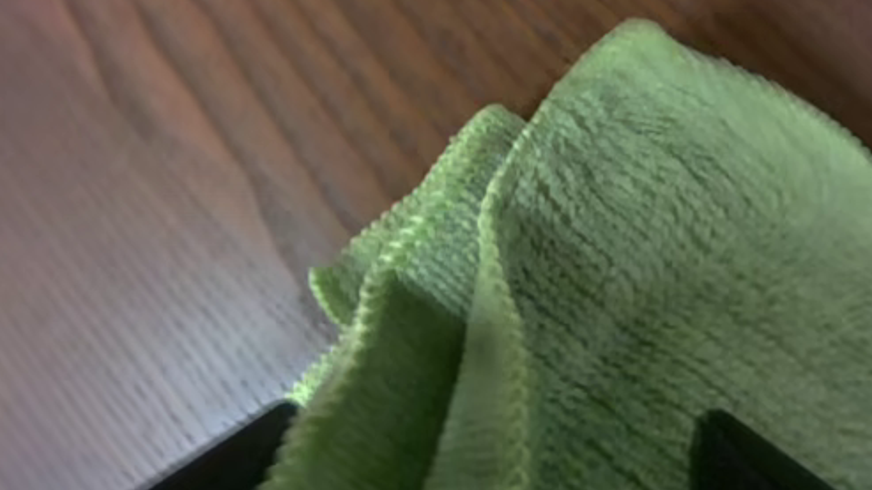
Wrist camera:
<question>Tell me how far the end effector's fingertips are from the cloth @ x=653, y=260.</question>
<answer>approx 49 mm</answer>
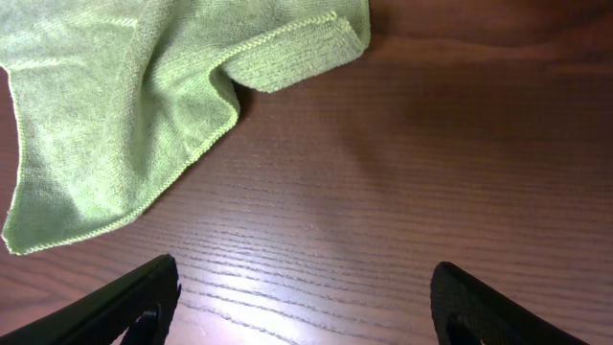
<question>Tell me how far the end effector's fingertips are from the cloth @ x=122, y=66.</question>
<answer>approx 165 mm</answer>
